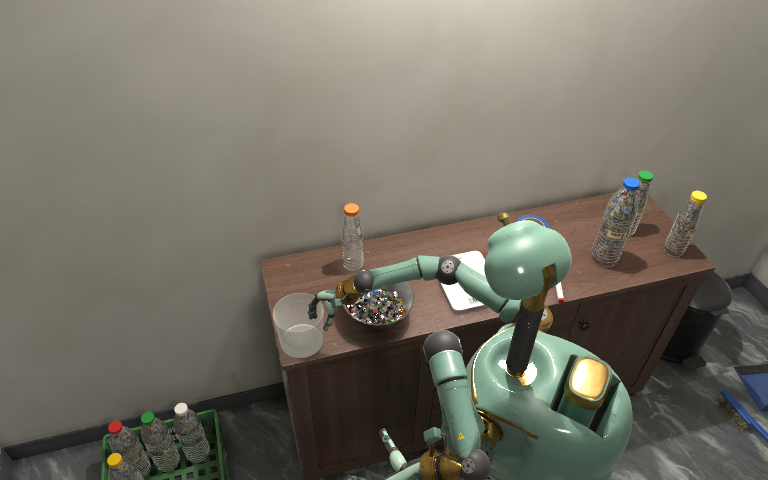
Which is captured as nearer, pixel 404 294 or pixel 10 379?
pixel 404 294

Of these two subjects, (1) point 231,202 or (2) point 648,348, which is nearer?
(1) point 231,202

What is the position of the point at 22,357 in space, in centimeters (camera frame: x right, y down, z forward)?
(-115.9, 37.7, 200.5)

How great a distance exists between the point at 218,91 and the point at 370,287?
62.5 centimetres

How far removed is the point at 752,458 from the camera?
238.7cm

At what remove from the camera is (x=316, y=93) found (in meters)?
1.660

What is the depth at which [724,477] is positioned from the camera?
2.331 meters

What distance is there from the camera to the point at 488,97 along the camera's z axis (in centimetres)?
183.0

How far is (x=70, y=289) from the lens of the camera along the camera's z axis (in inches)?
73.72

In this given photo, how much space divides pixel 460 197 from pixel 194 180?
852 mm

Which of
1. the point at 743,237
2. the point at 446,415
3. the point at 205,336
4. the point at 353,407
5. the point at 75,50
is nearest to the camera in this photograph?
the point at 446,415

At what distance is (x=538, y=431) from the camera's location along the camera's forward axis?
1.195 m

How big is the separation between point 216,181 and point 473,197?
0.841m

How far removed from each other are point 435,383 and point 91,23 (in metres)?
1.075

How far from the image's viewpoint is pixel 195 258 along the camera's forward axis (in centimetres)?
192.9

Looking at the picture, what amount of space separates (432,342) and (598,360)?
0.355 metres

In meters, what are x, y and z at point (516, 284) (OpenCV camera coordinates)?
(0.227, 0.076, 1.071)

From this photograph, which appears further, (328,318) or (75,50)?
(328,318)

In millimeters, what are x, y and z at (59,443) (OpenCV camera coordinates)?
(-1216, 763, 2344)

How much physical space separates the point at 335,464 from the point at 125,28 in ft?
5.115

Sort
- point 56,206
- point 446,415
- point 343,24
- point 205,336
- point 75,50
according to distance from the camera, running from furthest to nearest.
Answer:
point 205,336
point 56,206
point 343,24
point 75,50
point 446,415

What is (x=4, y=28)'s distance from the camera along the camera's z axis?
133.9cm

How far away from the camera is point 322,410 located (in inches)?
76.83
